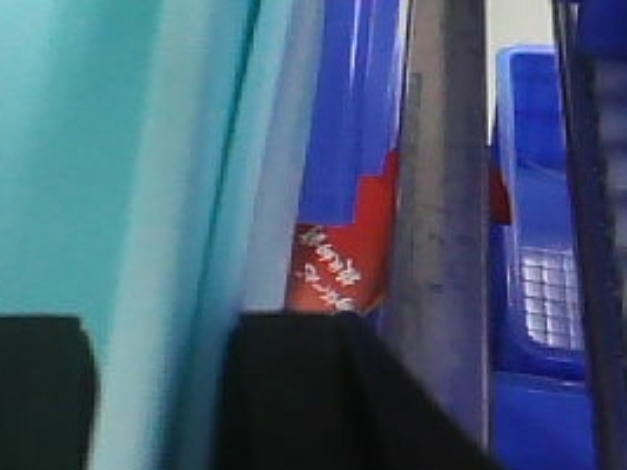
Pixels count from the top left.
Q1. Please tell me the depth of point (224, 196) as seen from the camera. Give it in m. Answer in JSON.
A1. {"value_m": 0.130}

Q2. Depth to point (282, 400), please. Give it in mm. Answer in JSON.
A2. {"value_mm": 106}

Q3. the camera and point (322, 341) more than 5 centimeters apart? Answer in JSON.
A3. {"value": true}

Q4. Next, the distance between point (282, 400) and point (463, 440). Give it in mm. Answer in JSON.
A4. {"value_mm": 17}

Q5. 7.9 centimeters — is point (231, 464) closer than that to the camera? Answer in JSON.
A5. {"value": false}

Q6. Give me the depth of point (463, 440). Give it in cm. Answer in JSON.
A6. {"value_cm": 9.7}

